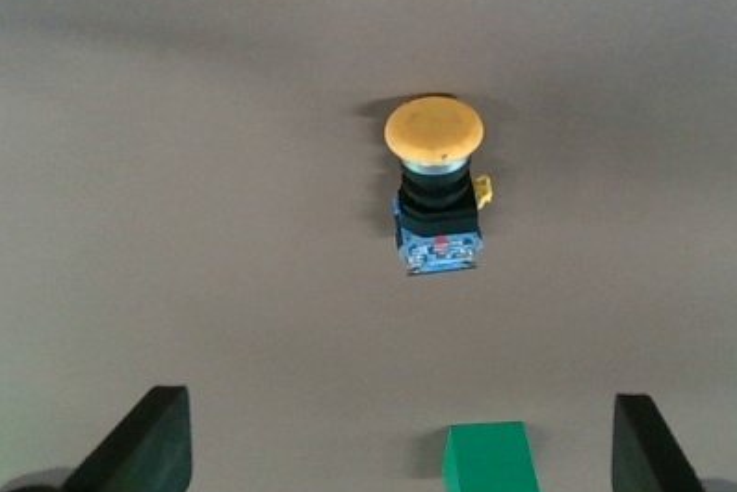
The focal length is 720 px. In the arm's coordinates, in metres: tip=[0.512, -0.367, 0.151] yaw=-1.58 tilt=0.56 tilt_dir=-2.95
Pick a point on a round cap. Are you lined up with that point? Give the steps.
Round cap: pixel (431, 129)
Going straight down, the gripper lands at: (368, 85)
Offset right in the picture ≈ 0.022 m
Offset up in the picture ≈ -0.010 m
Picture right, in the arm's axes = (cos(yaw), sin(yaw)) = (cos(-1.58), sin(-1.58)) = (-0.009, -1.000)
Picture up, in the arm's axes = (-sin(yaw), cos(yaw)) = (1.000, -0.009)
Move = offset right * picture right + offset up * picture up = 0.022 * (-0.009, -1.000) + (-0.010) * (1.000, -0.009) = (-0.010, -0.022) m
Target = tip + move = (0.512, -0.367) + (-0.010, -0.022) = (0.502, -0.389) m
Length of the move = sqrt((-0.010)^2 + (-0.022)^2) = 0.024 m
Lined up (within 0.02 m)? 0.024 >= 0.02, so no
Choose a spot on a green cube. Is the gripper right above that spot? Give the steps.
Green cube: pixel (492, 491)
Going straight down, the gripper lands at: (368, 85)
Offset right in the picture ≈ 0.048 m
Offset up in the picture ≈ -0.265 m
Picture right, in the arm's axes = (cos(yaw), sin(yaw)) = (cos(-1.58), sin(-1.58)) = (-0.009, -1.000)
Picture up, in the arm's axes = (-sin(yaw), cos(yaw)) = (1.000, -0.009)
Move = offset right * picture right + offset up * picture up = 0.048 * (-0.009, -1.000) + (-0.265) * (1.000, -0.009) = (-0.265, -0.046) m
Target = tip + move = (0.512, -0.367) + (-0.265, -0.046) = (0.247, -0.413) m
Length of the move = sqrt((-0.265)^2 + (-0.046)^2) = 0.269 m
Lined up (within 0.02 m)? 0.269 >= 0.02, so no
